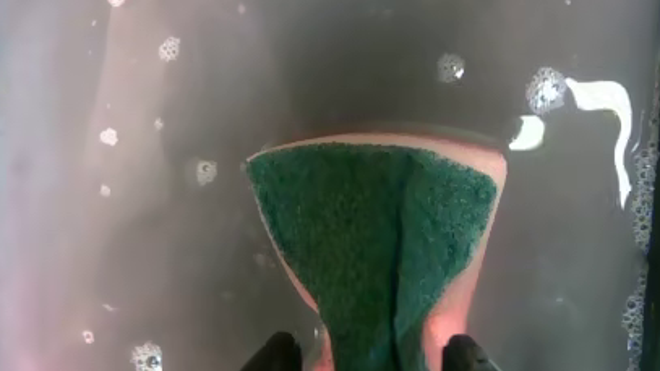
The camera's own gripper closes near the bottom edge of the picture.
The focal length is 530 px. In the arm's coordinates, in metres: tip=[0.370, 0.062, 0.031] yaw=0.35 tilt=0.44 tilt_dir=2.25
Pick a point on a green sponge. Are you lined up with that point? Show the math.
Green sponge: at (375, 209)
Going straight down, the gripper lands at: (366, 359)
Gap right in the image ≈ 0.001 m
Gap up in the image ≈ 0.027 m
Image right, in the arm's axes = (cos(yaw), sin(yaw)) = (cos(0.35), sin(0.35)) = (0.939, 0.343)
Image up, in the arm's axes = (-sin(yaw), cos(yaw)) = (-0.343, 0.939)
Move = gap right × image right + gap up × image up = 0.001 × (0.939, 0.343) + 0.027 × (-0.343, 0.939) = (-0.008, 0.026) m
New position = tip + move = (0.370, 0.062) + (-0.008, 0.026) = (0.362, 0.088) m
Length of the move = √((-0.008)² + 0.026²) = 0.027 m
Lined up (within 0.02 m)? 0.027 ≥ 0.02, so no
